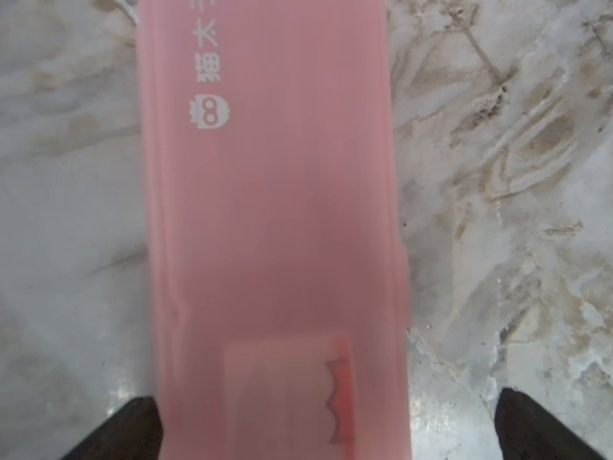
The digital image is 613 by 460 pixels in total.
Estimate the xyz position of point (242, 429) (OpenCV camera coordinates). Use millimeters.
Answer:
(-18, 53, 104)

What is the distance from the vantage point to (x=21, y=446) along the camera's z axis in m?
0.11

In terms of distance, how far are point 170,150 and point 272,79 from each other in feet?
0.11

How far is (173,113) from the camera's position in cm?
9.7

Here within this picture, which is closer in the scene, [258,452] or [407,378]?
[258,452]

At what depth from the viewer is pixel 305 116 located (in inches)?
4.05

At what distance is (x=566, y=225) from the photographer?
5.41 inches

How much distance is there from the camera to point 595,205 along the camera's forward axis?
0.14m

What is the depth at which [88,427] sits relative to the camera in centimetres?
11.6

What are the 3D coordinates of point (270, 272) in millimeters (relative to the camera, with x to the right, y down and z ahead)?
(-10, 12, 103)

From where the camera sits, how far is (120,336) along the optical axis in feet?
0.38

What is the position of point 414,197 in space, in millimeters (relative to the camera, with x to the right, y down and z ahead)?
(41, -11, 128)

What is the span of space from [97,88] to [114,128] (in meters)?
0.01

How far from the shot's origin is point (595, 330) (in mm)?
141

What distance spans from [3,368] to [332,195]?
0.11 metres

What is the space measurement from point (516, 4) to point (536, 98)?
0.04 metres

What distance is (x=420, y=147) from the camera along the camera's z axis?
0.419 feet

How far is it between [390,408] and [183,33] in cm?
12.0

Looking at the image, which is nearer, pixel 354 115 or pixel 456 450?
pixel 354 115

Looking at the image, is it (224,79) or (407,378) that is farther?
(407,378)

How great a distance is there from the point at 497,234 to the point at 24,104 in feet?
0.55
